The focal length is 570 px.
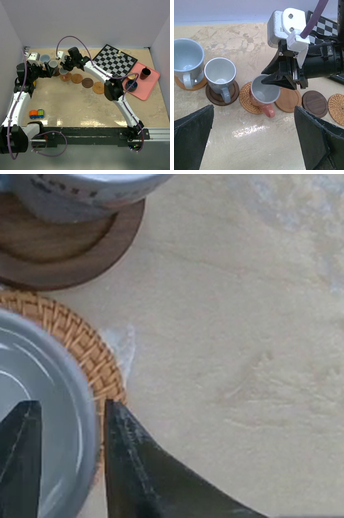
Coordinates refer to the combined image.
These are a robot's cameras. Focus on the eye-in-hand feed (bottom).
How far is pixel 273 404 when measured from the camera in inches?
10.44

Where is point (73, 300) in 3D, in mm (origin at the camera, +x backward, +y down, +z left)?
(-238, -19, 42)

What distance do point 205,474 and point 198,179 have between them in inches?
5.20

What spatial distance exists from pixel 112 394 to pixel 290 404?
84mm

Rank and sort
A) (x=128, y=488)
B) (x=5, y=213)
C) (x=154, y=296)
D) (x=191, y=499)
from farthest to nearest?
1. (x=154, y=296)
2. (x=5, y=213)
3. (x=128, y=488)
4. (x=191, y=499)

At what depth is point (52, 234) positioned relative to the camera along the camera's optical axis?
0.231m

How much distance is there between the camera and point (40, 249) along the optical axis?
0.229 m

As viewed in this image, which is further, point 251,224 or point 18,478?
point 251,224

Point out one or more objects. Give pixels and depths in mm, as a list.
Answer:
- round woven rattan coaster (86,325): 234 mm
- dark brown wooden coaster (36,243): 228 mm

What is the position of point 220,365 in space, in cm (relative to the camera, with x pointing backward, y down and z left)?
(-25.8, 0.9, -2.0)

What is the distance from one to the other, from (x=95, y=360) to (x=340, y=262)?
0.128 m

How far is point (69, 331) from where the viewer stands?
0.761 ft

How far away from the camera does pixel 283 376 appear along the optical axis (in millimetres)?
268

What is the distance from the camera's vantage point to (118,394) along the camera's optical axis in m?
0.237

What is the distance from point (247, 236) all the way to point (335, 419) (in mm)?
94

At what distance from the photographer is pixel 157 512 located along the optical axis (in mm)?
76

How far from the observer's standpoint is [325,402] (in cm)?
27.4

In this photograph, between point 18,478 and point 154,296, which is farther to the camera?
point 154,296
